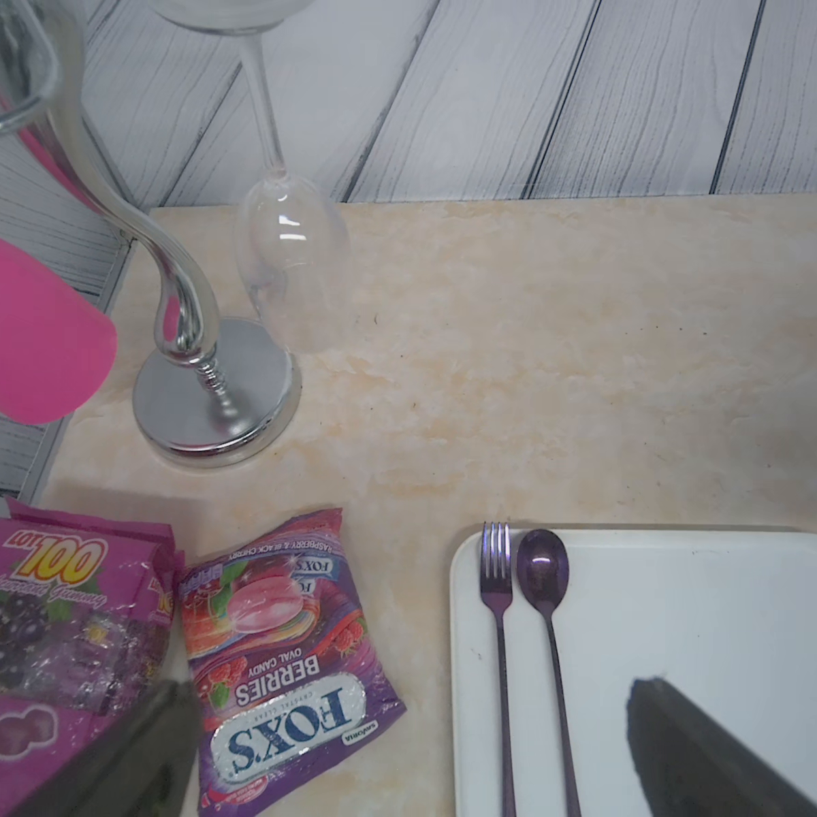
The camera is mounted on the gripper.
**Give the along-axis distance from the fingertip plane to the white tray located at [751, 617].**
17.1 cm along the approach axis.

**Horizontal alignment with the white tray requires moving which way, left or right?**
That's right.

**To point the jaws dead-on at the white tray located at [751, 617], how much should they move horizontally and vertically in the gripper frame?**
You'd move 25.3 cm right and 16.8 cm down.

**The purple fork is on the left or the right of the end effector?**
Right, judging by the image.

